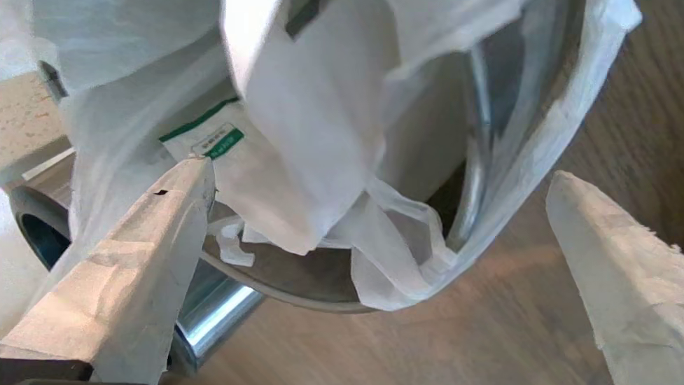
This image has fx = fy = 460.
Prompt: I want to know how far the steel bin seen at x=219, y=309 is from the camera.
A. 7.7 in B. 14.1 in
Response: B.

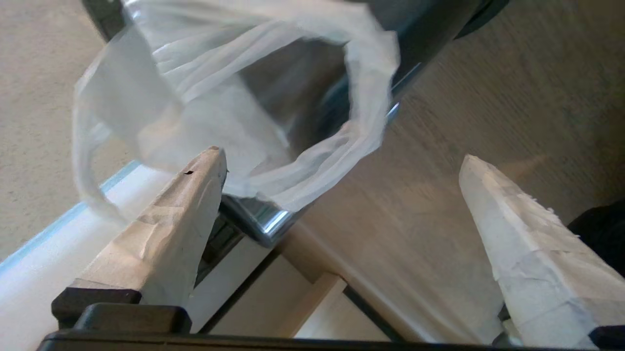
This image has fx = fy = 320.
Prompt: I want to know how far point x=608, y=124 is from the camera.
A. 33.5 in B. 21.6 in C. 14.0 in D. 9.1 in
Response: C.

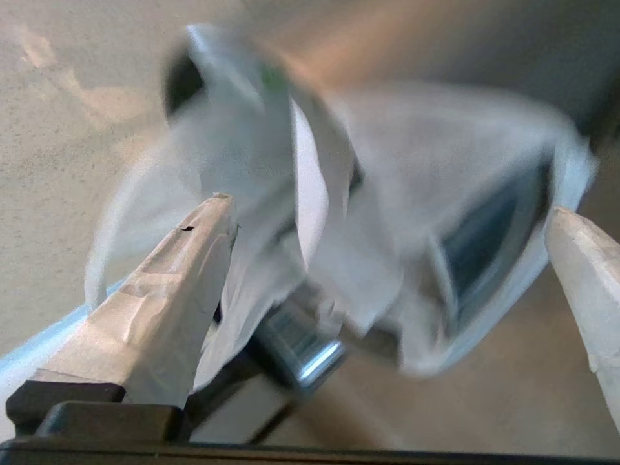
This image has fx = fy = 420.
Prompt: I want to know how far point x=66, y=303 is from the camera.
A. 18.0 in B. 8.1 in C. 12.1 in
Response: A.

